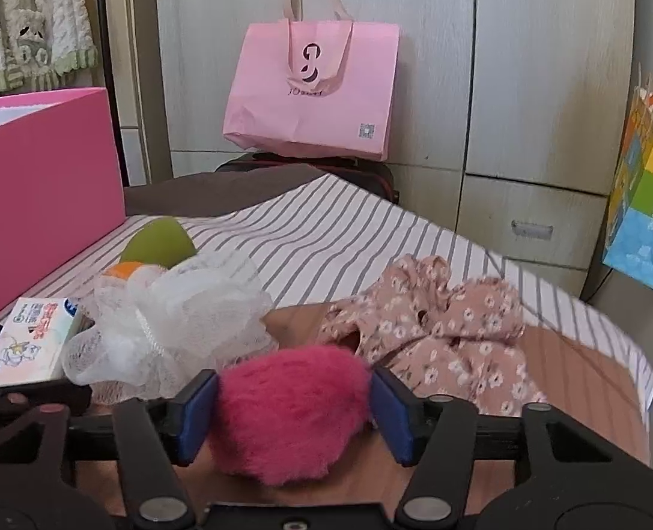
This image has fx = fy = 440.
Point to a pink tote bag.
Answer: (x=312, y=90)
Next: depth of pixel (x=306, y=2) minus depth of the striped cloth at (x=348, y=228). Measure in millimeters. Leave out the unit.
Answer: 451
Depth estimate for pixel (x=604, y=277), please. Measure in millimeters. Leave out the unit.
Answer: 912
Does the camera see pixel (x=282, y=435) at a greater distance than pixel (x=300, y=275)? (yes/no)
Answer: no
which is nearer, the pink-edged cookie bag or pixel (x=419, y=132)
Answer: pink-edged cookie bag not visible
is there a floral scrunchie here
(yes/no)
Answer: yes
